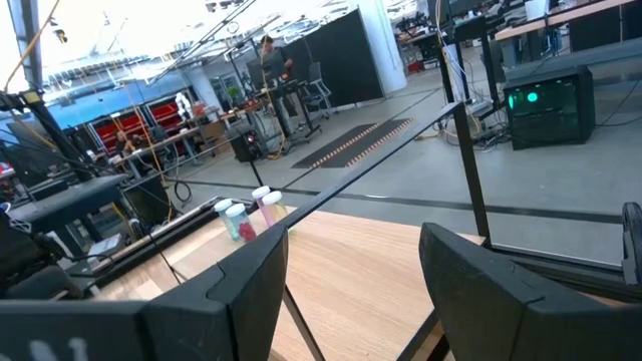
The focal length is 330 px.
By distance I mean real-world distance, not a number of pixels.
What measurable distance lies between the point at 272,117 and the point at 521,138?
10.452ft

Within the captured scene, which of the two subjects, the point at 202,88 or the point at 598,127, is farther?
the point at 202,88

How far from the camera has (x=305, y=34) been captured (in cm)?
477.4

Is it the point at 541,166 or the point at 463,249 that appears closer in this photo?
the point at 463,249

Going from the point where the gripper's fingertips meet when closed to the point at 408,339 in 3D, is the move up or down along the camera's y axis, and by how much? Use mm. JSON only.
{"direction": "down", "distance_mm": 106}

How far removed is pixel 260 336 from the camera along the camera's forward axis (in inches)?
3.02

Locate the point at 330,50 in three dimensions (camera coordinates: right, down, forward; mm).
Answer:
(116, -1934, 4790)

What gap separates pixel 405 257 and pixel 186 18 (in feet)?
16.06

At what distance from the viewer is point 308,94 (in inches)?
185.99

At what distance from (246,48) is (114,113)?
6.517 ft

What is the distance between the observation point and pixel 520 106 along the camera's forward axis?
2.22 meters

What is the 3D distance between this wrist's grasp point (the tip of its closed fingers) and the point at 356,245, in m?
0.29

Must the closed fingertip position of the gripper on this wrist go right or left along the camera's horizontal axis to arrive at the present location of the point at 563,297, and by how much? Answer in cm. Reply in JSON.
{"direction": "right", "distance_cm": 3.4}

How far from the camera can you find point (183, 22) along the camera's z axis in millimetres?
4284

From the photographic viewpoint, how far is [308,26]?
4754mm

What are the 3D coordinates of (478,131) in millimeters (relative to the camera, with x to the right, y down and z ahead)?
(1308, -418, 2712)

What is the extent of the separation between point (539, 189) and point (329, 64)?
3.72m

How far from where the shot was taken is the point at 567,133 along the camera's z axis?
2149 mm

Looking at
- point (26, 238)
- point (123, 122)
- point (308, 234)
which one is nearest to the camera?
point (308, 234)

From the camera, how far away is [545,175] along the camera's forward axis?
6.277ft

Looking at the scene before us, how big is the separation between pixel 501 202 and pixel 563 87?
2.931ft

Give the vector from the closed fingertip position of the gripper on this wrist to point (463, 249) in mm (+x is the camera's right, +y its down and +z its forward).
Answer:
(25, -1, -27)

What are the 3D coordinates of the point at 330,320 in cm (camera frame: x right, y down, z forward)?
(0.7, 12.5, 29.2)

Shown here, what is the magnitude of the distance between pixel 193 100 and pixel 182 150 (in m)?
0.76

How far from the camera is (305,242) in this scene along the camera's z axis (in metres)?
0.43

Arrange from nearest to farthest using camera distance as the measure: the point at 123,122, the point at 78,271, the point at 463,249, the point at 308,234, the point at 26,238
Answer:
the point at 463,249
the point at 308,234
the point at 26,238
the point at 78,271
the point at 123,122

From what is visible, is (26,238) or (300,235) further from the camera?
(26,238)
